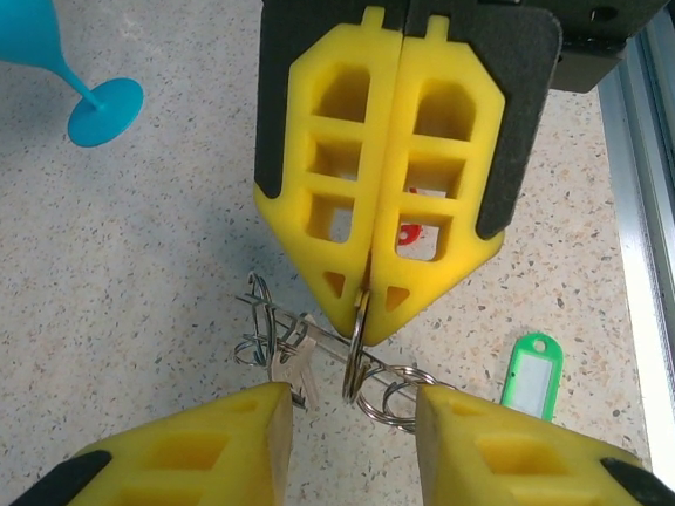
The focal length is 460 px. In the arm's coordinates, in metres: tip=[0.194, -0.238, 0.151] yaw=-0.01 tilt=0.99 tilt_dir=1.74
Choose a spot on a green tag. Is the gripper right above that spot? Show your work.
Green tag: at (536, 368)
Going straight down, the gripper lands at: (433, 453)
Gap right in the picture ≈ 0.051 m
Gap up in the picture ≈ 0.036 m
Picture right, in the arm's axes = (cos(yaw), sin(yaw)) = (cos(-0.01), sin(-0.01)) = (1.000, -0.010)
Picture up, in the arm's axes = (-sin(yaw), cos(yaw)) = (0.010, 1.000)
Move = gap right * picture right + gap up * picture up = 0.051 * (1.000, -0.010) + 0.036 * (0.010, 1.000) = (0.051, 0.035) m
Target = tip + move = (0.194, -0.238) + (0.051, 0.035) = (0.245, -0.203) m
Distance to move = sqrt(0.051^2 + 0.035^2) = 0.062 m
Lined up (within 0.02 m)? 0.062 >= 0.02, so no
